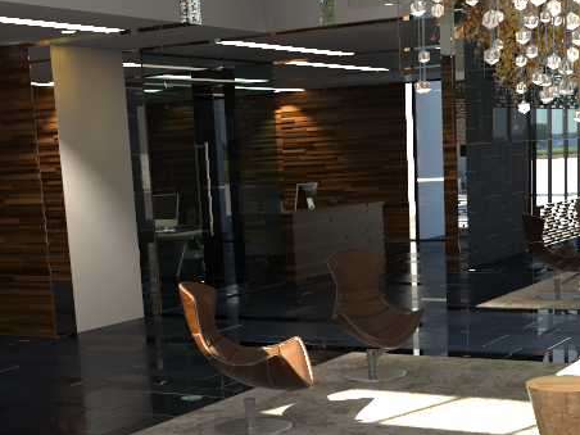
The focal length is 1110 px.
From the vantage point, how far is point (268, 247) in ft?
46.9

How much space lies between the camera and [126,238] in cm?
1191

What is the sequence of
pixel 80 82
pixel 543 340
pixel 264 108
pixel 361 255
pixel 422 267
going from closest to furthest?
pixel 361 255 → pixel 543 340 → pixel 80 82 → pixel 264 108 → pixel 422 267

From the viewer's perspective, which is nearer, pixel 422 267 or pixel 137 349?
pixel 137 349

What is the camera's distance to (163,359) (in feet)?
30.7

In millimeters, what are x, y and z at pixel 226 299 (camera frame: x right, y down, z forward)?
(-759, 988, 13239)

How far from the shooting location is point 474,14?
894cm

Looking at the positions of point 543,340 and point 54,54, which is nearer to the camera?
point 543,340

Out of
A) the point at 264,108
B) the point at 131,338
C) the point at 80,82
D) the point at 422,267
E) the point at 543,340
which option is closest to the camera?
the point at 543,340

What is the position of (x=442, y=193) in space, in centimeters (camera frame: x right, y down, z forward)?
(272, -41, 2005)

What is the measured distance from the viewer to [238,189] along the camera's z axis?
13.7 meters

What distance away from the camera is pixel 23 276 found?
11.1m

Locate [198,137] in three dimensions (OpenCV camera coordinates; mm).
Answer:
(-1054, -885, 13069)

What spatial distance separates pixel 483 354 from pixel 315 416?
7.63 feet

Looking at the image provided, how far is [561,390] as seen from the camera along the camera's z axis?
198 inches

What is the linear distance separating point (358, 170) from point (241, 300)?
7915 millimetres

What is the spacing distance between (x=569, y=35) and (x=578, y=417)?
13.9 feet

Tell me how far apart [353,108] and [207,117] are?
24.9 ft

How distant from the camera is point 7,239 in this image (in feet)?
36.6

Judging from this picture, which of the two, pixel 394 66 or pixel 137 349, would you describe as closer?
pixel 137 349

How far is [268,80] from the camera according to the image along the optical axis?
14376mm

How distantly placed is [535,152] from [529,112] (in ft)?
3.33

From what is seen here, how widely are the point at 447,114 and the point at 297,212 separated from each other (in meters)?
5.23
